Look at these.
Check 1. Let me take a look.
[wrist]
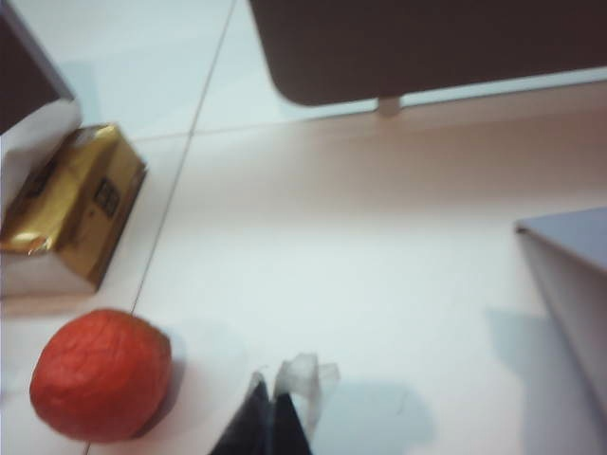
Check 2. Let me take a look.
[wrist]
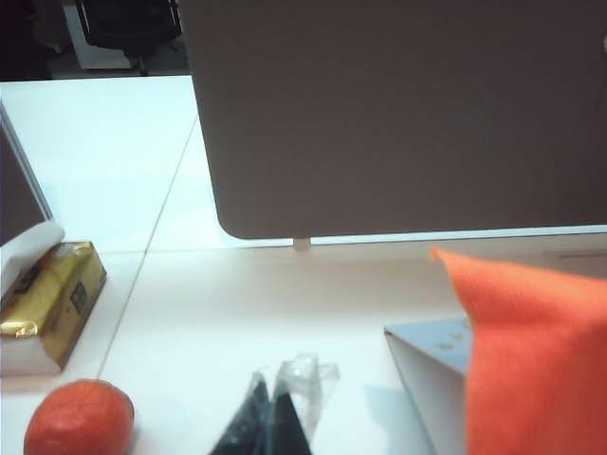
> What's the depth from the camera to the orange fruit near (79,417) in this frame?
Its depth is about 301 millimeters.
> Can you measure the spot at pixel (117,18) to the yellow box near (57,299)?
Somewhere around 2936 millimeters.
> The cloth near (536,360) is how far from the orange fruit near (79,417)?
~293 millimeters
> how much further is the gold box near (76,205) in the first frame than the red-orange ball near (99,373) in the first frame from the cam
102 millimeters more distance.
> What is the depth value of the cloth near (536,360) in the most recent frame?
I'd say 168 millimeters.
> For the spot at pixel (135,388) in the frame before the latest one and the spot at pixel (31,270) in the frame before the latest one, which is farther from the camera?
My answer is the spot at pixel (31,270) in the frame before the latest one.
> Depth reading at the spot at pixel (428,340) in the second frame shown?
I'd say 374 millimeters.
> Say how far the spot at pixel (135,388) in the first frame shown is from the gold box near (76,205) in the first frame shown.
~160 millimeters
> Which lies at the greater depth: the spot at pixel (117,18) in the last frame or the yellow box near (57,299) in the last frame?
The spot at pixel (117,18) in the last frame is farther.
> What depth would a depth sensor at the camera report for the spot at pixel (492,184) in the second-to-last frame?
Looks like 328 millimeters.
